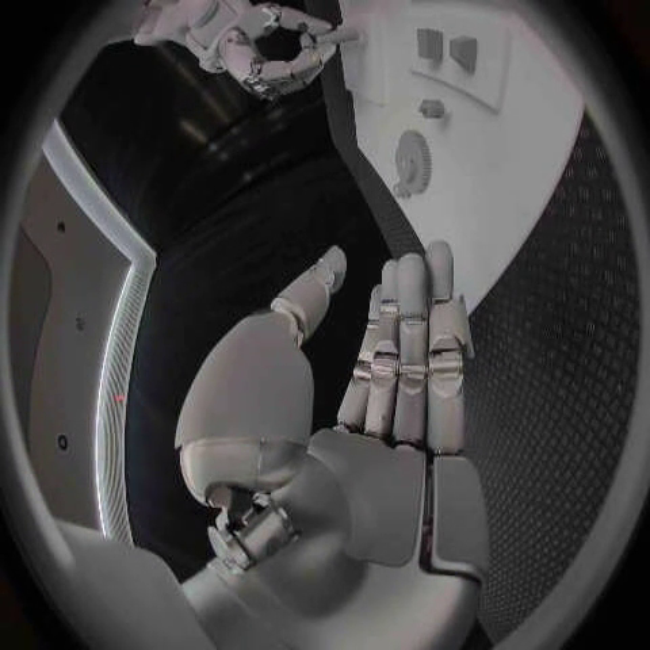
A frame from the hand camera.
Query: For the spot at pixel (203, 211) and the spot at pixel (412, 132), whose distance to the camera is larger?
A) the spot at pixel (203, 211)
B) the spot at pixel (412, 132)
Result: A)
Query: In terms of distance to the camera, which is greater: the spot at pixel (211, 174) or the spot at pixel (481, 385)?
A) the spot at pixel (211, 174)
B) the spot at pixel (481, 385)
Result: A)
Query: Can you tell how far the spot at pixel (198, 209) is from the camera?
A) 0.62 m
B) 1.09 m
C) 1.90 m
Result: B)
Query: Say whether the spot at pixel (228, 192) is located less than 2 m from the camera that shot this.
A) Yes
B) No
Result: A)
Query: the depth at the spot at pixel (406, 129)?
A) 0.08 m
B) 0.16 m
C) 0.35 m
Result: B)
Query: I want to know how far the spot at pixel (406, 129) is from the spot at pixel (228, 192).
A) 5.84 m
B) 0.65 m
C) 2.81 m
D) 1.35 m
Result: D)
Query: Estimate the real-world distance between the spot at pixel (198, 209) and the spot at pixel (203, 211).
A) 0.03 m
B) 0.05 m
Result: B)
